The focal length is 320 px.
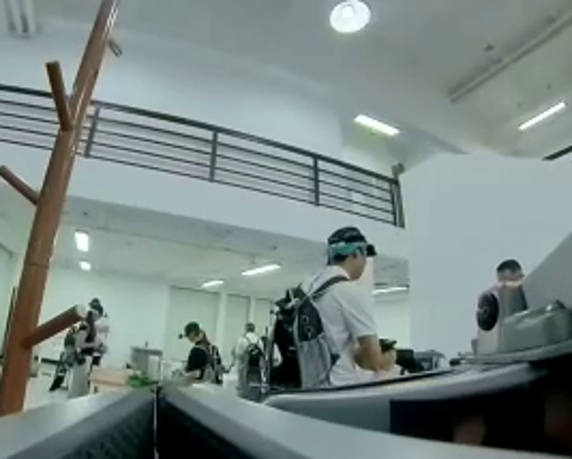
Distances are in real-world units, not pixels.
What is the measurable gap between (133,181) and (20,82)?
2175 mm

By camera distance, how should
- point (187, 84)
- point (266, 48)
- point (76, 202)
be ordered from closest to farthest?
point (76, 202) < point (187, 84) < point (266, 48)

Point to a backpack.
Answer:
[305,333]

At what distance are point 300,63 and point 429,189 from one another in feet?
9.386

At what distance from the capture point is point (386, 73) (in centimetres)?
602.4

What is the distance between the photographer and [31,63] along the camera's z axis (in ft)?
10.472

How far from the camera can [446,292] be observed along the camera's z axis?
14.497 ft

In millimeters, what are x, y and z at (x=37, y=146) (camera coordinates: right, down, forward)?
(-2803, -1024, 2946)

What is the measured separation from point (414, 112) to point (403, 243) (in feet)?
10.113

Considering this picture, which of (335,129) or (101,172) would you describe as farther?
(335,129)

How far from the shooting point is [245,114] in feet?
15.352

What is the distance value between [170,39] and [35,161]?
2.772m

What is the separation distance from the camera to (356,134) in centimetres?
675.7

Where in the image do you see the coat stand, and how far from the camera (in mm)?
[46, 252], 322 mm

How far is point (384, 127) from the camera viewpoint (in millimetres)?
6905

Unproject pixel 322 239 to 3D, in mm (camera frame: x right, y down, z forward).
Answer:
(479, 125, 4463)

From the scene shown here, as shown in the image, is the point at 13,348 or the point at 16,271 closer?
the point at 13,348

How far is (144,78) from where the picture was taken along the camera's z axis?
4.013 metres

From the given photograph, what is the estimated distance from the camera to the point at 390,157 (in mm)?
7131
